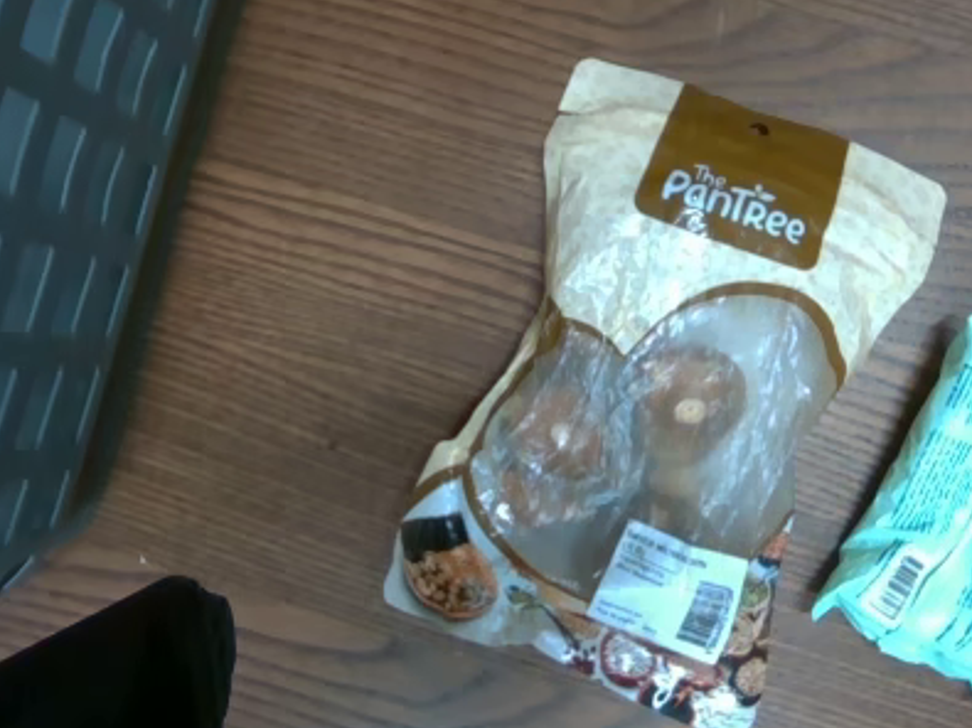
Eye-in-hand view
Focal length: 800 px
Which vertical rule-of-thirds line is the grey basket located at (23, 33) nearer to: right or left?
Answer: Left.
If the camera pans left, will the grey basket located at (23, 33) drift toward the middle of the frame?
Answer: Yes.
